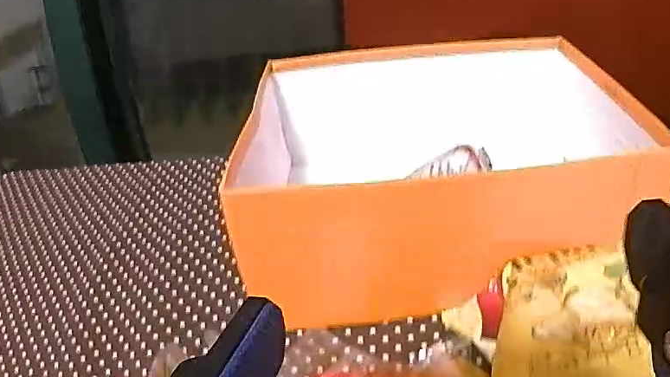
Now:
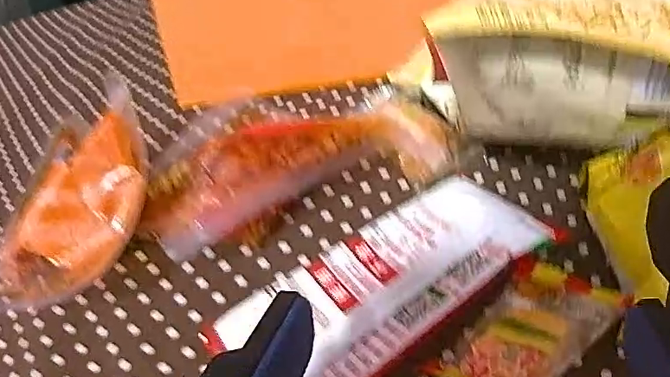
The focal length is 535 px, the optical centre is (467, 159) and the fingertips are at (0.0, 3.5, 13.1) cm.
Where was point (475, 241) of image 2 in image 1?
out of view
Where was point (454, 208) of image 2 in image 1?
out of view
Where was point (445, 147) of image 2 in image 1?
out of view
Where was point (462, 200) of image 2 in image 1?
out of view
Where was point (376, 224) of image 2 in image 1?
out of view
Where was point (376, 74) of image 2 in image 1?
[432, 312]
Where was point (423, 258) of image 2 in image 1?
out of view
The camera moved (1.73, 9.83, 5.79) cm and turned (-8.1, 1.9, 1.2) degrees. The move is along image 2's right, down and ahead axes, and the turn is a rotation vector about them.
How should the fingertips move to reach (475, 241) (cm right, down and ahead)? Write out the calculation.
Match in image 1: out of view, so can't triangulate
Estimated depth ≈ 19.0 cm
Right of the camera = (x − centre x) × depth ÷ focal length = (475 − 467) × 19.0 ÷ 535 = 0.3 cm
Down from the camera = (y − centre y) × depth ÷ focal length = (241 − 159) × 19.0 ÷ 535 = 2.9 cm
From the fingertips = (right, down, depth) − fingertips = (0.3, 2.9, 19.0) − (0.0, 3.5, 13.1) = (0.3, -0.6, 5.9) cm
Would the fingertips close on that exact spot? no
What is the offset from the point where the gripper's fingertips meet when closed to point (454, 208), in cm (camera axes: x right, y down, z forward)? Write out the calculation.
Match in image 1: out of view, so can't triangulate
Estimated depth ≈ 20.5 cm
Right of the camera = (x − centre x) × depth ÷ focal length = (454 − 467) × 20.5 ÷ 535 = -0.5 cm
Down from the camera = (y − centre y) × depth ÷ focal length = (208 − 159) × 20.5 ÷ 535 = 1.9 cm
From the fingertips = (right, down, depth) − fingertips = (-0.5, 1.9, 20.5) − (0.0, 3.5, 13.1) = (-0.5, -1.6, 7.4) cm
Would the fingertips close on that exact spot? no
